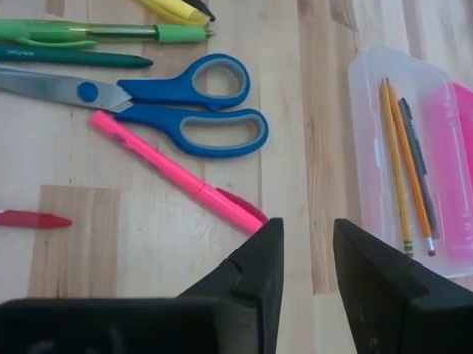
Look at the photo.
Prompt: How far sideways must you move the gripper to be aligned with the pink highlighter at (178, 178) (metres)? Tell me briefly.
Response: Best guess: 0.072 metres left.

Prompt: how far ahead of the gripper tips is the pink highlighter at (178, 178) along its axis
In metres, please. Tell me briefly.
Response: Approximately 0.092 metres.

